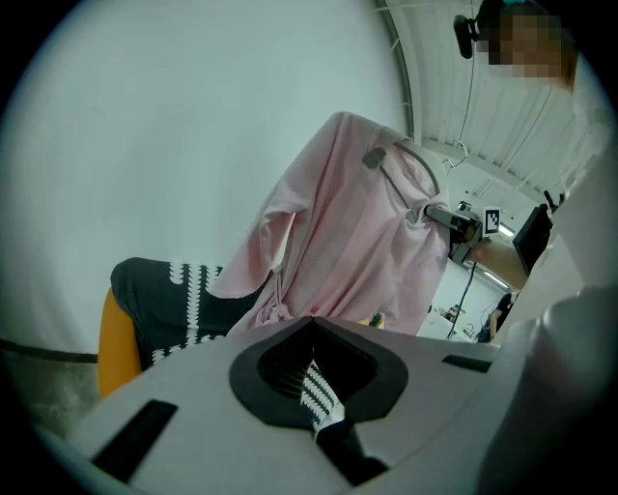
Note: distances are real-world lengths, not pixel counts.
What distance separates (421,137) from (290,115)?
6.118ft

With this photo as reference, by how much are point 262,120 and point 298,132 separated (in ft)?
0.562

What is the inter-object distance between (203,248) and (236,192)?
0.235 m

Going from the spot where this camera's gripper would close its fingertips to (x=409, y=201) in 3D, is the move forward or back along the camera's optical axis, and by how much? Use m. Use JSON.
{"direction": "forward", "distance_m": 0.138}

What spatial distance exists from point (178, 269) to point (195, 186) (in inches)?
11.03

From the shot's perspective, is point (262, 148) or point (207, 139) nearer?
point (207, 139)

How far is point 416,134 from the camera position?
4.188ft

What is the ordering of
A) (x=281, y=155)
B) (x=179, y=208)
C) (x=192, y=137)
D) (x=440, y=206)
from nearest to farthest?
(x=440, y=206) < (x=192, y=137) < (x=179, y=208) < (x=281, y=155)

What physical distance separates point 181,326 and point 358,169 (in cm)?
71.6

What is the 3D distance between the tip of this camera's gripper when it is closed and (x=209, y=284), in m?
0.535

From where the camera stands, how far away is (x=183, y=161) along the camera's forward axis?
30.4 centimetres

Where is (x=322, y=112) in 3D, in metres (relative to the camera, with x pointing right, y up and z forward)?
(0.064, 0.609, 0.523)

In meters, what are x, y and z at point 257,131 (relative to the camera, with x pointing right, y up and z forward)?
(-0.173, 0.392, 0.408)

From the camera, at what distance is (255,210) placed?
0.545 metres

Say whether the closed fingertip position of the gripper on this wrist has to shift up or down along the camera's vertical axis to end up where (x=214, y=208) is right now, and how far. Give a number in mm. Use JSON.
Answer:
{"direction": "up", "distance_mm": 182}

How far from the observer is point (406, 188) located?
0.248 metres

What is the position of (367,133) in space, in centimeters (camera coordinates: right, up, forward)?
(11.3, 21.4, 22.5)

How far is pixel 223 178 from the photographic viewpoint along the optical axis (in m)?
0.414

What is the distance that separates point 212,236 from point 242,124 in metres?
0.397

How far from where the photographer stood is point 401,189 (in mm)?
248

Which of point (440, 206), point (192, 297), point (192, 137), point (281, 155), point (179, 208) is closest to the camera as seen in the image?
point (440, 206)

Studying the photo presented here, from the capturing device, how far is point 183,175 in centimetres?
32.1

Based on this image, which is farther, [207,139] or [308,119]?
[308,119]

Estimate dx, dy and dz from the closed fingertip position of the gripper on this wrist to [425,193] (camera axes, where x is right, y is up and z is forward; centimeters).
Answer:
(24.6, 16.7, 14.5)

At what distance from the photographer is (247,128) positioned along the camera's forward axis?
15.00 inches

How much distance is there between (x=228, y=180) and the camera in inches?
16.88
